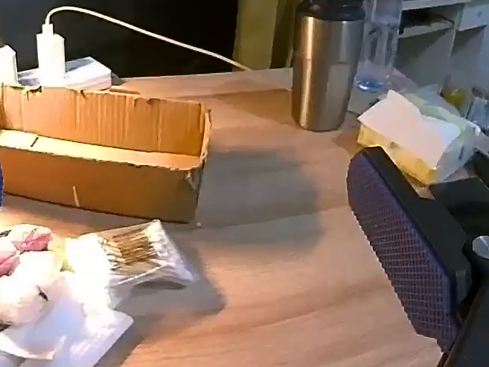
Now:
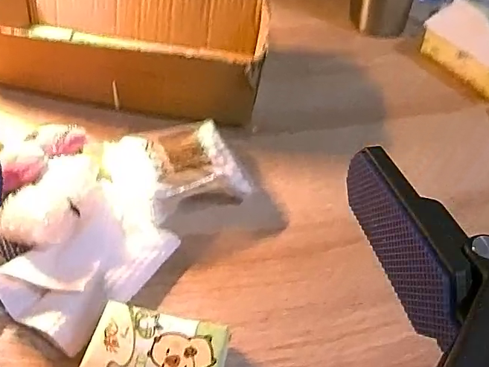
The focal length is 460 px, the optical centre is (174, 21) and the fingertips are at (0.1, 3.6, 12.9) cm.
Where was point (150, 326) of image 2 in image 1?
out of view
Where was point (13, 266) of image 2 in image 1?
out of view
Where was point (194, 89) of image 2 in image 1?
[143, 192]
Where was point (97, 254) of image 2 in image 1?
[63, 331]
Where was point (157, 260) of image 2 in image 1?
[113, 336]
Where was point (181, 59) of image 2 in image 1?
[131, 166]
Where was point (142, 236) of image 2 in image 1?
[100, 317]
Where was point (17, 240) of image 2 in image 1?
out of view
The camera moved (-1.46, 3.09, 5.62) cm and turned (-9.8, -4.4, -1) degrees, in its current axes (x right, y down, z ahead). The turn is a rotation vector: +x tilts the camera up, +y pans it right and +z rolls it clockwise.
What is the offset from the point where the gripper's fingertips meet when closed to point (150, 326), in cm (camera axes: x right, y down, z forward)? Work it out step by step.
Same point in image 1: out of view, so can't triangulate
Estimated depth ≈ 18.7 cm
Right of the camera ≈ -1.2 cm
Down from the camera ≈ 14.8 cm
From the fingertips = (right, down, depth) − fingertips = (-1.2, 14.8, 18.7) − (0.1, 3.6, 12.9) = (-1.3, 11.2, 5.8) cm
Would closing now pinch that exact spot? no
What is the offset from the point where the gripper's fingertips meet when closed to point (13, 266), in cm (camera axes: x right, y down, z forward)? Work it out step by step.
Same point in image 1: out of view, so can't triangulate
Estimated depth ≈ 21.5 cm
Right of the camera ≈ -8.9 cm
Down from the camera ≈ 13.5 cm
From the fingertips = (right, down, depth) − fingertips = (-8.9, 13.5, 21.5) − (0.1, 3.6, 12.9) = (-9.0, 9.9, 8.6) cm
Would closing now pinch that exact spot? no
